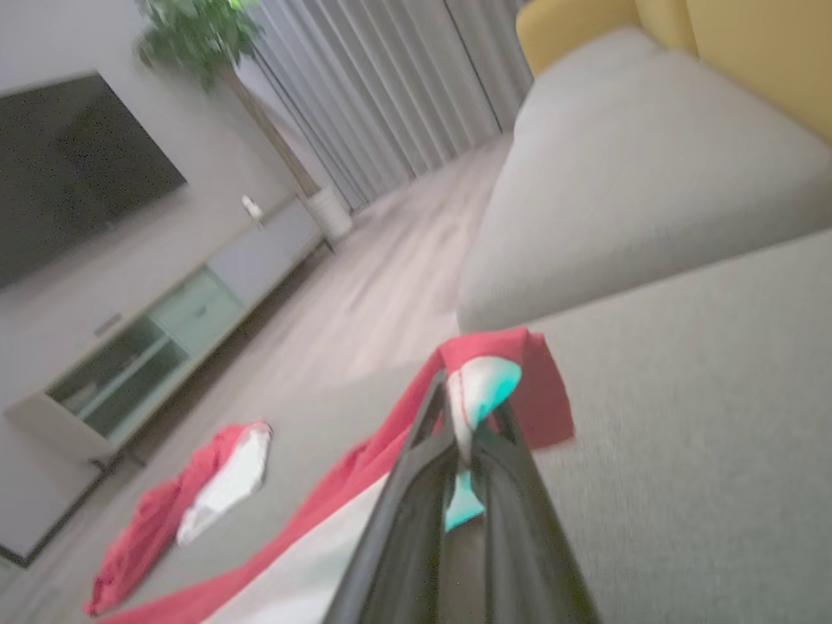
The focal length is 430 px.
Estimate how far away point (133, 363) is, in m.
1.962
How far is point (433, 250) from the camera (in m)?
2.120
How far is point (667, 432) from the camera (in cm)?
27.2
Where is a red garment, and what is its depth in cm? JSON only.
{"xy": [134, 551], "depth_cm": 47.0}
